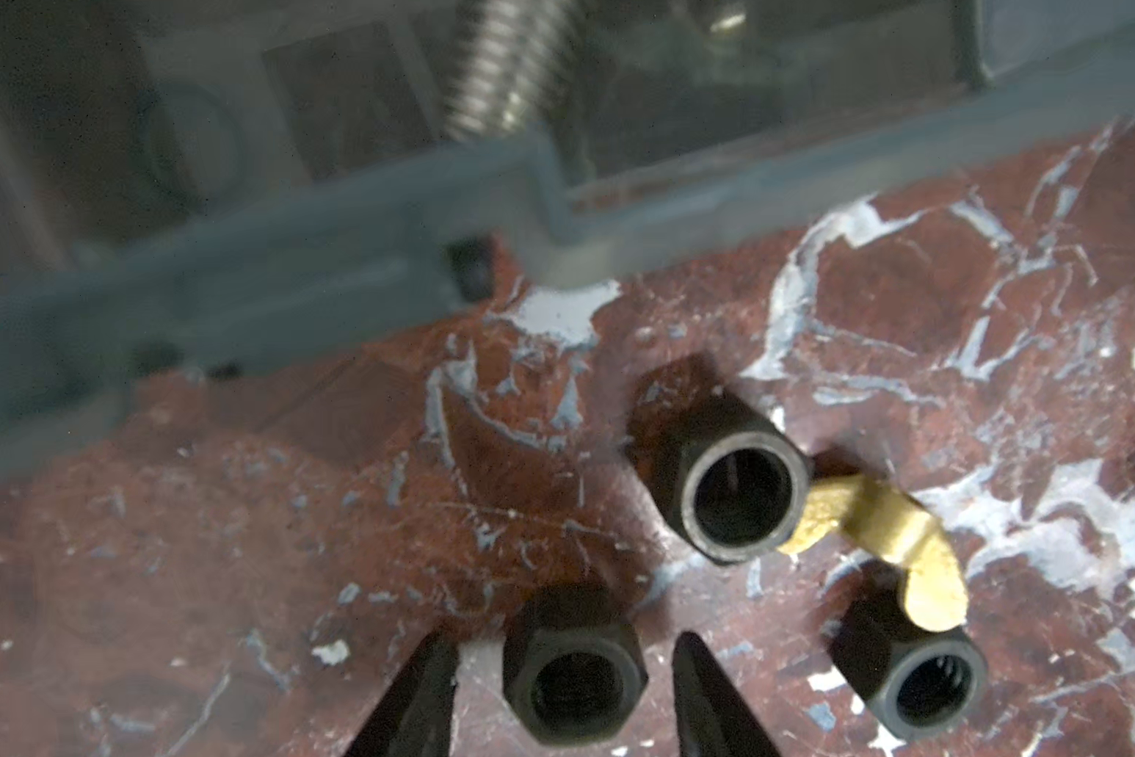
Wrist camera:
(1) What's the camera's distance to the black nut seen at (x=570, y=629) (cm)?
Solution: About 9 centimetres.
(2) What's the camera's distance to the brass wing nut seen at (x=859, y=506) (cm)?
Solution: About 9 centimetres.
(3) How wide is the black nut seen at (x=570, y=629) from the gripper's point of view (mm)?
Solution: Best guess: 25 millimetres.
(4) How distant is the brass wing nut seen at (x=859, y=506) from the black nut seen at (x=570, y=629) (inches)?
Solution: approx 2 inches
